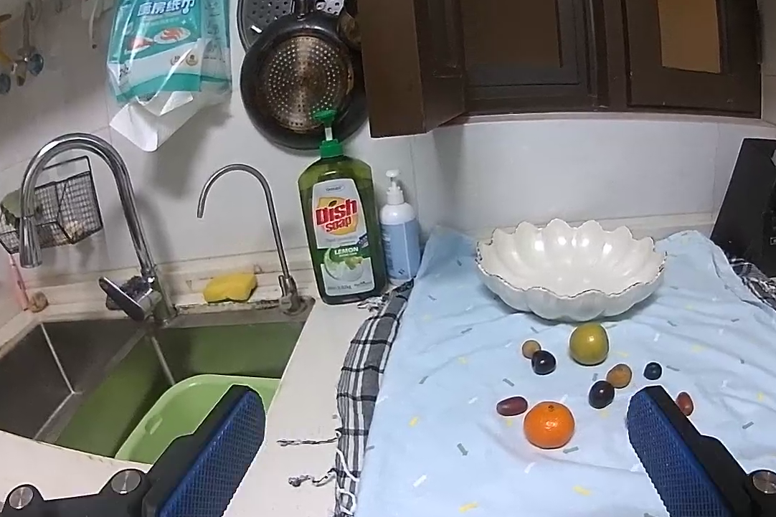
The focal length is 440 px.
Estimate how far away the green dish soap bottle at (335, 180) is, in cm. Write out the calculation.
Real size ~ 29.6 cm
Opposite edges: (325, 110), (353, 301)
Apparent size = sqrt((353 - 325)**2 + (301 - 110)**2) = 193 px
Distance from the camera = focal length * real size / apparent size = 440 * 29.6 / 193 = 67.5 cm
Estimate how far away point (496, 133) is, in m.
0.708
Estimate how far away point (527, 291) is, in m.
0.536
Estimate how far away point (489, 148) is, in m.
0.718
